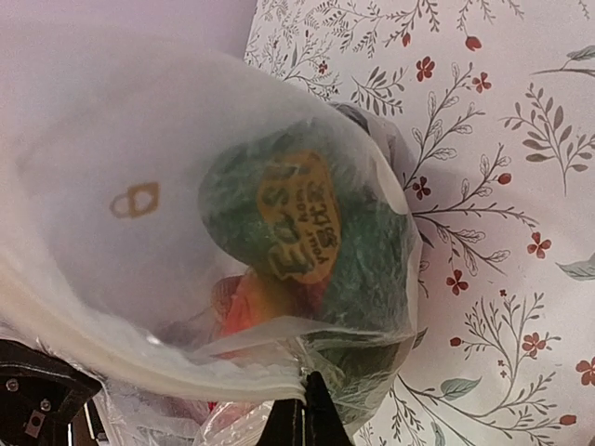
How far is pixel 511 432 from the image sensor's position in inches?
4.73

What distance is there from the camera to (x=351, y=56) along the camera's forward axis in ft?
0.80

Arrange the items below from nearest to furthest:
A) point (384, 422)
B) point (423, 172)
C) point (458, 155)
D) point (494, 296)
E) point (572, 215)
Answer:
1. point (572, 215)
2. point (494, 296)
3. point (458, 155)
4. point (423, 172)
5. point (384, 422)

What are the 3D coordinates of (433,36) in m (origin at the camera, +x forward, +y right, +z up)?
(0.170, 0.088, 0.120)

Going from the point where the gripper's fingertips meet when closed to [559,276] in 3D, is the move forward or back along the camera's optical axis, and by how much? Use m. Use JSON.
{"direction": "forward", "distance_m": 0.019}

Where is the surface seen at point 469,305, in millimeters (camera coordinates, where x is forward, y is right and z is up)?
(157, 96, -47)

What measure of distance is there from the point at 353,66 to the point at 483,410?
268 mm

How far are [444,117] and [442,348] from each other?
0.463ft

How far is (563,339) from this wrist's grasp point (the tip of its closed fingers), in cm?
12.4

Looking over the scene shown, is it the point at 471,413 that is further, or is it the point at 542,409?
the point at 471,413

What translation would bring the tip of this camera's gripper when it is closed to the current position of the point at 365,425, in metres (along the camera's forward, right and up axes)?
(0.134, 0.055, -0.121)

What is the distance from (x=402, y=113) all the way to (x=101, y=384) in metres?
0.23

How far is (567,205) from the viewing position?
109 mm

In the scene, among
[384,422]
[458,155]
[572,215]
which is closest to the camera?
[572,215]

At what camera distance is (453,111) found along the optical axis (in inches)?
6.49

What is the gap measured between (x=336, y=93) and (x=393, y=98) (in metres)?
0.07

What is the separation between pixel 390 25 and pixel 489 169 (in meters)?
0.14

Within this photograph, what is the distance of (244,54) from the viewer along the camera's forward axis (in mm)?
527

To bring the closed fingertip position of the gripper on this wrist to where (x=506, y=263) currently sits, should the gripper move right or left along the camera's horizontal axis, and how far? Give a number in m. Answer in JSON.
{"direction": "right", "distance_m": 0.105}

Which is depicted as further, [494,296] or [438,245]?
[438,245]

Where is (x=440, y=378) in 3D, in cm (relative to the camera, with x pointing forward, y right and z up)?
(16.9, 8.9, -9.9)

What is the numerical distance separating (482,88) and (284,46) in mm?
279

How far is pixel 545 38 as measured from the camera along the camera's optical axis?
0.352ft

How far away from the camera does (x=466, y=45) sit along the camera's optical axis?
15.0 centimetres

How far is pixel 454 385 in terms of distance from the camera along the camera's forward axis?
0.16 m

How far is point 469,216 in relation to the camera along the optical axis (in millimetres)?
159

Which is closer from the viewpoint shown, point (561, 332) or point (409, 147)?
point (561, 332)
